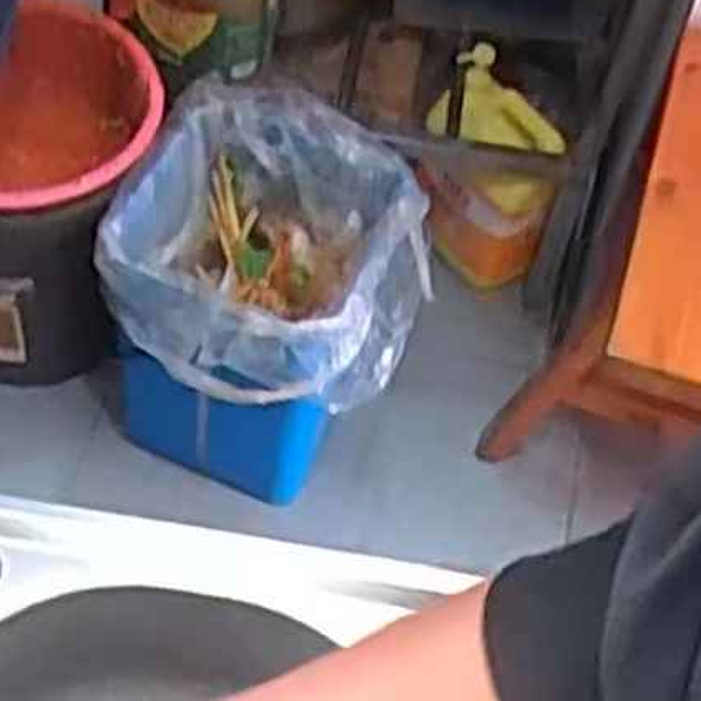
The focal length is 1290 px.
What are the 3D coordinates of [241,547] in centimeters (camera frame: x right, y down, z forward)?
(-5.9, 10.6, 69.6)

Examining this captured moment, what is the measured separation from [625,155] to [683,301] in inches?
19.99

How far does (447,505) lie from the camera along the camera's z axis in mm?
1537

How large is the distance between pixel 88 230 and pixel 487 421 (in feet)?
1.80

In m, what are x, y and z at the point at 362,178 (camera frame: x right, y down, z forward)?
(0.013, -0.182, 1.363)

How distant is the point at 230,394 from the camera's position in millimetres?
1292

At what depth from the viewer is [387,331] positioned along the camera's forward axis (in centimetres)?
130.0

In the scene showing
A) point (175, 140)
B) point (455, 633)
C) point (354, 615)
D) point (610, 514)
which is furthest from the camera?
point (610, 514)

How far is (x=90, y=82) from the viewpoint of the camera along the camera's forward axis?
1.42m

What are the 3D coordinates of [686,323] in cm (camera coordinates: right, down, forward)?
(33.2, -2.8, 130.9)

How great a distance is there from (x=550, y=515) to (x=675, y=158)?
0.45 meters

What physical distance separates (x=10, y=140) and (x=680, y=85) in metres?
0.76

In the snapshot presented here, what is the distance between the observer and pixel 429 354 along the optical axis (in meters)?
1.57

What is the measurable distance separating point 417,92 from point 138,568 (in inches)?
40.77

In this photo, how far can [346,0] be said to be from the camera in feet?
5.22

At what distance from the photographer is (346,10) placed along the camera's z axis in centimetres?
160.9

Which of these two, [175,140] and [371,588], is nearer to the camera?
[371,588]

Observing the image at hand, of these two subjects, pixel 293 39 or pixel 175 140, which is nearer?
pixel 175 140

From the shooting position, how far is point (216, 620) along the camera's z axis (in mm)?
703

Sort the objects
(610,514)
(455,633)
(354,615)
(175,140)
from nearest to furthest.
(455,633), (354,615), (175,140), (610,514)

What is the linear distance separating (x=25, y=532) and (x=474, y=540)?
901 millimetres

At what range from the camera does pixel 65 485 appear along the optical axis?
4.922 ft

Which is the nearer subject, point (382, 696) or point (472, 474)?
point (382, 696)
